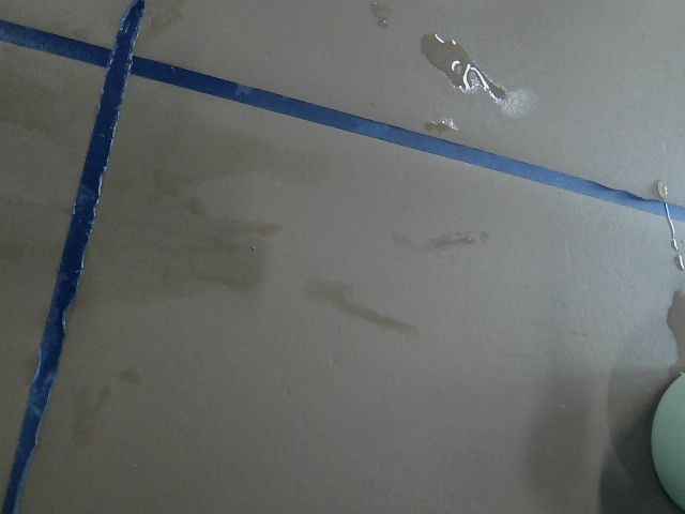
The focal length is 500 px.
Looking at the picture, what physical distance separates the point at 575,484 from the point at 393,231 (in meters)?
0.192

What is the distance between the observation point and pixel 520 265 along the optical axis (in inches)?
11.91

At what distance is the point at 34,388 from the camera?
233mm

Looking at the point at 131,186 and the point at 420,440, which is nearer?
the point at 131,186

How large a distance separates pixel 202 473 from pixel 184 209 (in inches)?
5.27

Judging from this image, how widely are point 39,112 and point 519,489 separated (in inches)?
13.02

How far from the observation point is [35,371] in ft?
0.767

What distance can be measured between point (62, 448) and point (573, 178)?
0.322 meters

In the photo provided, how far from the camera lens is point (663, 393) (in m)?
0.325

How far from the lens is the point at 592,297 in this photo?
0.314 metres

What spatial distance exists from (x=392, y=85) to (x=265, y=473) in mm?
225

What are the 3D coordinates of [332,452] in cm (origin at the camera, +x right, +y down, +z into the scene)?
(-0.6, 10.3, 26.7)

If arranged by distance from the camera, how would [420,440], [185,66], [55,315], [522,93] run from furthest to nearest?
[522,93]
[420,440]
[185,66]
[55,315]

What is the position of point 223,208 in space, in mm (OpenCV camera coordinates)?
(-63, -27, 260)

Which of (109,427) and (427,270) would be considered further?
(427,270)

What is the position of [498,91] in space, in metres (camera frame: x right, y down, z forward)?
(0.095, -0.103, 0.305)

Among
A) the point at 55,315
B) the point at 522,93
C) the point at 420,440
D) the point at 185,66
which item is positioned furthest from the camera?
the point at 522,93

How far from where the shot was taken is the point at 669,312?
329mm

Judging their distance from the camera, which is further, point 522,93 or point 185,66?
point 522,93

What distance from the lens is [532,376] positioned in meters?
0.301

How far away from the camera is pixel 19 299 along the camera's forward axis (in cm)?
23.4

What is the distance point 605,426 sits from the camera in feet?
1.023

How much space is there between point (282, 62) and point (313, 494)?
0.233m
